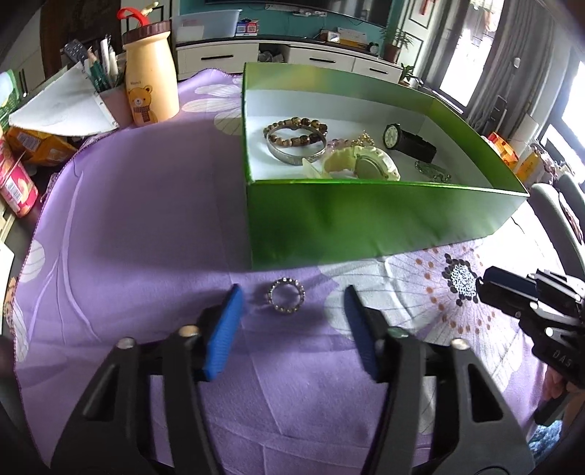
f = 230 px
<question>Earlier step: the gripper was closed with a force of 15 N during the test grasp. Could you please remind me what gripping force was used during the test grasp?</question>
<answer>The test grasp used a gripping force of 15 N.</answer>
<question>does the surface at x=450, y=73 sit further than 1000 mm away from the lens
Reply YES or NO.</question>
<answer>YES</answer>
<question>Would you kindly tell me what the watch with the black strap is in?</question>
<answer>The watch is in the green container with the white interior.</answer>
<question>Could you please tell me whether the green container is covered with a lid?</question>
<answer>No, it's open.</answer>
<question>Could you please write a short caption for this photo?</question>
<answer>A robot gripper reaches toward a small beaded ring on a tablecloth, near an open container of jewellery.</answer>
